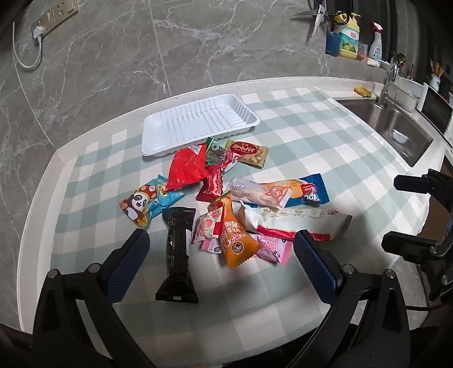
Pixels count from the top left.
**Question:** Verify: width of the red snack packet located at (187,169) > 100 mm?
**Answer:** No

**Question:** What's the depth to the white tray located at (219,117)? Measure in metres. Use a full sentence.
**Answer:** In this image, the depth of the white tray located at (219,117) is roughly 0.514 m.

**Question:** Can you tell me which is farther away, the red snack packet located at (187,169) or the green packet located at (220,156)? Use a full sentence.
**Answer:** Between the green packet located at (220,156) and the red snack packet located at (187,169), the one that lies farther from the camera is the green packet.

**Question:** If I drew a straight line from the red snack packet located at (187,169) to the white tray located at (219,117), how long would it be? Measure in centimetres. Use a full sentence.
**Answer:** From the red snack packet located at (187,169) to the white tray located at (219,117) it is 27.4 cm.

